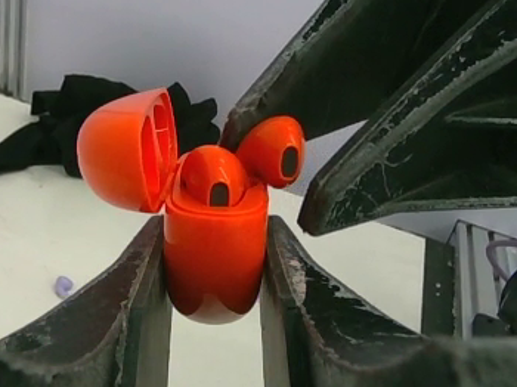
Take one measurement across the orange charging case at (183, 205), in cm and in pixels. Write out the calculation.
True size ≈ 3.5 cm
Endpoints: (87, 183), (266, 224)
Size in pixels = sqrt((266 - 87)^2 + (224 - 183)^2) = 184 px
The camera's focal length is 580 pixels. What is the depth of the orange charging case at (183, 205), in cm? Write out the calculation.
Distance from the camera = focal length * true size / size in pixels = 580 * 3.5 / 184 = 11.0 cm
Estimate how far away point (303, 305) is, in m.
0.089
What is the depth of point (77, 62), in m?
0.904
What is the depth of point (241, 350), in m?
0.516
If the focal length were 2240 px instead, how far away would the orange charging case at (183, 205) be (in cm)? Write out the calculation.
Distance from the camera = focal length * true size / size in pixels = 2240 * 3.5 / 184 = 42.6 cm
